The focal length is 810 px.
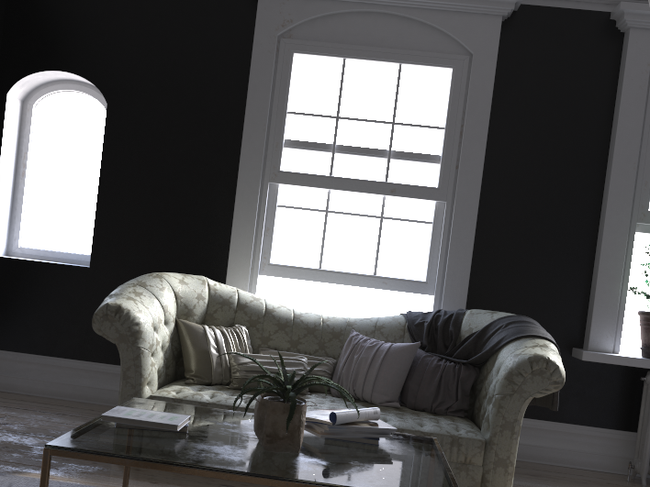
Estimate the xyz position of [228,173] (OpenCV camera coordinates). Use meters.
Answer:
(-0.76, -0.55, 6.44)

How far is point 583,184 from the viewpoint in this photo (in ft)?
20.7

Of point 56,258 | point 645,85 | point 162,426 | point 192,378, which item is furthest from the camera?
point 56,258

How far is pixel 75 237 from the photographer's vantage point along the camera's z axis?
6.82 m

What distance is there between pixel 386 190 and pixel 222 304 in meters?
1.56

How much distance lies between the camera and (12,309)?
21.2 ft

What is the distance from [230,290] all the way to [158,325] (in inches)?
32.5

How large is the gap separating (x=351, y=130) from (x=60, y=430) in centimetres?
306

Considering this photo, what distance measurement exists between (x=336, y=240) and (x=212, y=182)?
1085 millimetres

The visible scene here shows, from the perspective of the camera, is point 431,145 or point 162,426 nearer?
point 162,426

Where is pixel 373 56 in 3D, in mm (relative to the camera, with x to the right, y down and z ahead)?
(363, -1416, 6310)

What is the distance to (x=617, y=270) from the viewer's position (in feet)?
20.1

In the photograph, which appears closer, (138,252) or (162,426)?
(162,426)

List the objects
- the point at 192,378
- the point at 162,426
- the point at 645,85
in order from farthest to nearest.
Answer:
the point at 645,85 > the point at 192,378 > the point at 162,426

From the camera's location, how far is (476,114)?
20.4 ft

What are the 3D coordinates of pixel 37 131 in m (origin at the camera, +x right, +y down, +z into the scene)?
(-2.43, -0.94, 6.87)

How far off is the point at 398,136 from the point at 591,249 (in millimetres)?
1700

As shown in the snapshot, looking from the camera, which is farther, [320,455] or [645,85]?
[645,85]

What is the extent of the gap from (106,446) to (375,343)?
110 inches

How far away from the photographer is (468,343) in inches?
210

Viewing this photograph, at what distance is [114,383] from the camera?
639 cm

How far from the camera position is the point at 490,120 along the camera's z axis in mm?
6359

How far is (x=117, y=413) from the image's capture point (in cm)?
314
